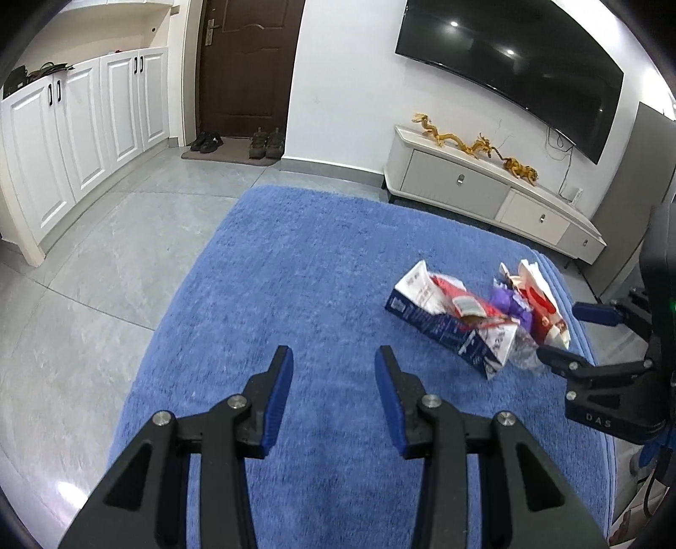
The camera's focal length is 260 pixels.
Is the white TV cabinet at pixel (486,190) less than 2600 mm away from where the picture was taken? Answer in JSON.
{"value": true}
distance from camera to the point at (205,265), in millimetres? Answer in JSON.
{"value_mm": 237}
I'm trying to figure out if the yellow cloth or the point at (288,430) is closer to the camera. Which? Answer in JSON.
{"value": null}
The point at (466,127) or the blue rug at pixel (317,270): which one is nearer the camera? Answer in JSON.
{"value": "blue rug at pixel (317,270)"}
